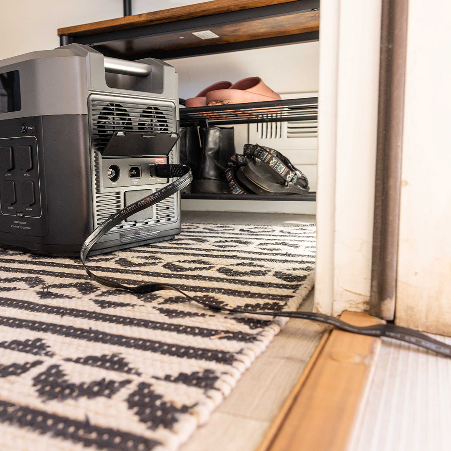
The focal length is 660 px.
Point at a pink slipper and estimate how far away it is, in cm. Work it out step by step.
Location: (242, 93)
Edge pixels: (206, 97), (277, 94)
Size in pixels = sqrt((277 - 206)**2 + (97 - 94)**2) = 71 px
Real size ~ 16.4 cm
Distance from the camera = focal length * real size / size in pixels = 660 * 16.4 / 71 = 152.5 cm
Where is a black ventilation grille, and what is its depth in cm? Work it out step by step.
Location: (127, 118)
Edge pixels: (90, 122), (174, 114)
Size in pixels = sqrt((174 - 90)**2 + (122 - 114)**2) = 84 px
Real size ~ 14.7 cm
Distance from the camera = focal length * real size / size in pixels = 660 * 14.7 / 84 = 115.5 cm
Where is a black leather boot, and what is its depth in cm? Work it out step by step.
Location: (213, 160)
Edge pixels: (206, 193), (221, 127)
Size in pixels = sqrt((221 - 206)**2 + (193 - 127)**2) = 68 px
Real size ~ 16.2 cm
Distance from the camera = focal length * real size / size in pixels = 660 * 16.2 / 68 = 157.2 cm
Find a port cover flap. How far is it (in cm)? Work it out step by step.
Location: (140, 144)
Edge pixels: (105, 147), (176, 140)
Size in pixels = sqrt((176 - 105)**2 + (147 - 140)**2) = 71 px
Real size ~ 12.6 cm
Distance from the camera = focal length * real size / size in pixels = 660 * 12.6 / 71 = 117.1 cm
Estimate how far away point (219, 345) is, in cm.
80.4
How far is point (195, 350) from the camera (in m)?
0.80
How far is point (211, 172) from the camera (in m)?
1.57
